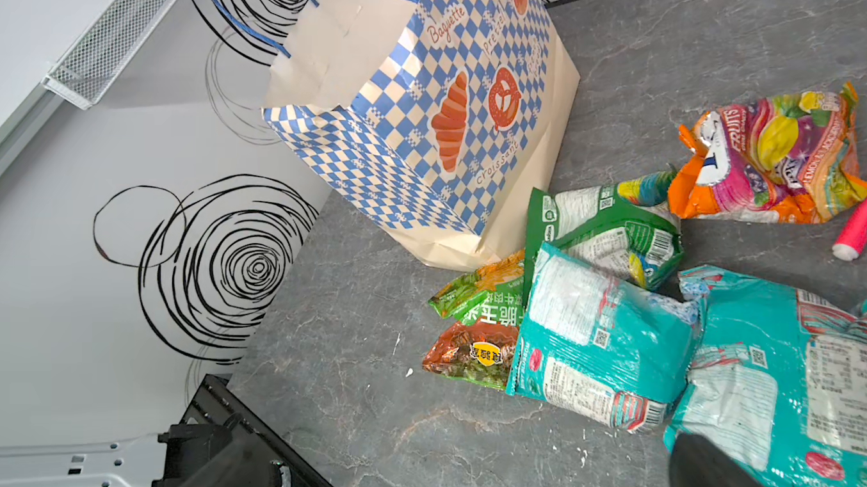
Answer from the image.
Question: Seen from the camera, does reaching the multicoloured packet @ 773,164 from its left put the hand between the green packet @ 611,226 and the multicoloured packet @ 773,164?
Answer: yes

Question: To drag the multicoloured packet @ 773,164 away from the green packet @ 611,226, should I pull it rightward in the picture?
Answer: yes

Question: Sweeping your eyes across from the left edge, would the teal packet @ 607,343 be seen after or before the midpoint?
Answer: after

